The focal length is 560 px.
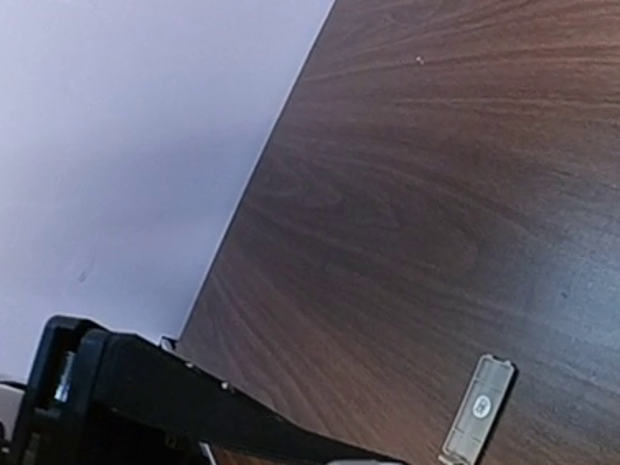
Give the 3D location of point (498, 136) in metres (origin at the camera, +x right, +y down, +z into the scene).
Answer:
(0.119, -0.061, 0.336)

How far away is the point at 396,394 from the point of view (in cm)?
32.7

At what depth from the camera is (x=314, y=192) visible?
53.3 centimetres

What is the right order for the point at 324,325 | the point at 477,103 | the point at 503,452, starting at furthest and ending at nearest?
the point at 324,325
the point at 477,103
the point at 503,452

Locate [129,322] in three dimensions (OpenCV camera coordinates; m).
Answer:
(-0.252, 0.125, 0.747)

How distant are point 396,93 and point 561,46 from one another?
0.176 m

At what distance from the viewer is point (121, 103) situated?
26.65 inches

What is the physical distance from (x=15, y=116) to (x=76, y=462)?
632mm

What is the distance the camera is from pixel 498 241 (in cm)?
30.4

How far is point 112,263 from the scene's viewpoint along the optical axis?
716 millimetres

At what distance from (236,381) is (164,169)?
32.3 cm

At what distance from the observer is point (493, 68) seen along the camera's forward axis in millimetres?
365

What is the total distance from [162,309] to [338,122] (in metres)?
0.381

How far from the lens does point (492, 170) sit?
0.330 metres

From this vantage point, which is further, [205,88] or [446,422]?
[205,88]

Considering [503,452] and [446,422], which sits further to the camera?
[446,422]

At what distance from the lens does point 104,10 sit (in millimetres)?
644

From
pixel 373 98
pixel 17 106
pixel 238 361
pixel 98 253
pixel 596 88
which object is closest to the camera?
pixel 596 88

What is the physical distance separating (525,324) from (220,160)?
54.7 centimetres

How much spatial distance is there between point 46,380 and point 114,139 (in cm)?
60.1

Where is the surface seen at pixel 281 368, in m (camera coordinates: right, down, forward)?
(-0.024, 0.113, 0.458)

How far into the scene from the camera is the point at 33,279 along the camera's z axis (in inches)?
26.70

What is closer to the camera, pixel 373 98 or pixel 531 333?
pixel 531 333
